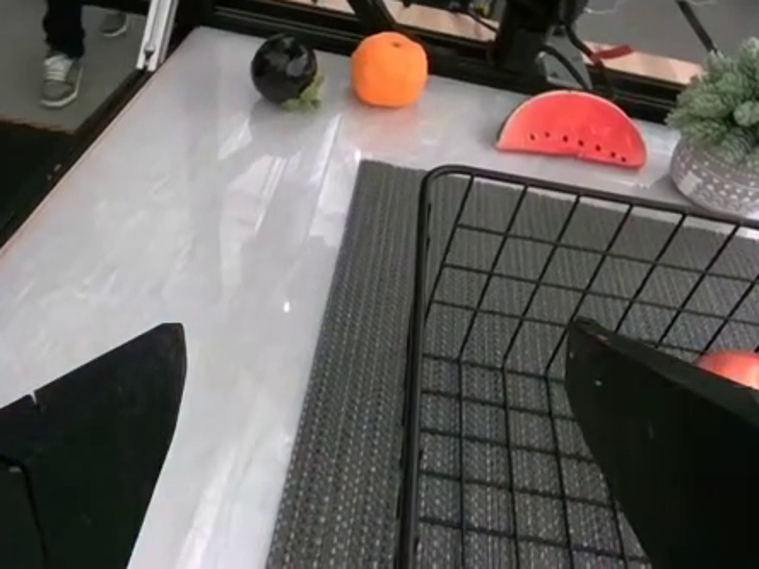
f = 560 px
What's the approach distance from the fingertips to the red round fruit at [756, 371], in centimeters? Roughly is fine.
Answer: 16 centimeters
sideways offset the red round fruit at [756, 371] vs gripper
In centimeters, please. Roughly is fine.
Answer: right: 22 centimeters
